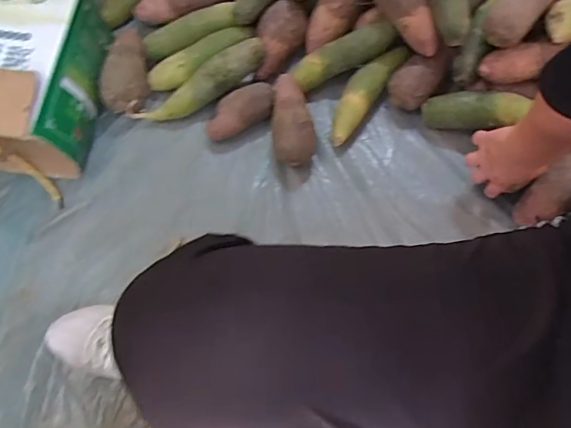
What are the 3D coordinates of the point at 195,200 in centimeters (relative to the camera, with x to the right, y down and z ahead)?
(-13.7, -2.2, 75.3)

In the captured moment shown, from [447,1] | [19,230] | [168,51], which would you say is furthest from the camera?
[168,51]

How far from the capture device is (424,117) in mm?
772

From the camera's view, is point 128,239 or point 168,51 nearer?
point 128,239

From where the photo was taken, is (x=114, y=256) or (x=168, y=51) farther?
(x=168, y=51)

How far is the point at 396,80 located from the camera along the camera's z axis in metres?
0.760

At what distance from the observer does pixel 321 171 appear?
0.764 meters

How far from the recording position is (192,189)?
763 mm

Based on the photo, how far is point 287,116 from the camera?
0.728 meters

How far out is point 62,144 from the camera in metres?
0.699

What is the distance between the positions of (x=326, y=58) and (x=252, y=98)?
14.0 cm

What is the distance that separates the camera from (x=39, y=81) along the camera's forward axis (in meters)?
0.682

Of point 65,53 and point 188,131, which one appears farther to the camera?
point 188,131

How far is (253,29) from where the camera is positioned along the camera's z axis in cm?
82.5

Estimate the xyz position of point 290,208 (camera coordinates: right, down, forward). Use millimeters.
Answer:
(8, -9, 744)

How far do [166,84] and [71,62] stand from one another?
5.62 inches

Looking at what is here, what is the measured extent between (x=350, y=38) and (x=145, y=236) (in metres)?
0.450

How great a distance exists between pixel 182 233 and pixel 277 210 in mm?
145

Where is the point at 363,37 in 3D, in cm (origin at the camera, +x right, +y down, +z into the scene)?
(12.8, -28.7, 77.2)

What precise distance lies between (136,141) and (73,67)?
137 mm

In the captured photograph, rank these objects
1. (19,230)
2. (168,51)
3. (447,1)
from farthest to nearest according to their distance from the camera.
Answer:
(168,51) → (19,230) → (447,1)

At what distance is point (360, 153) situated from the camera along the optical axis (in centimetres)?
78.0

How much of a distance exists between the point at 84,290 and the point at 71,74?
0.314 meters
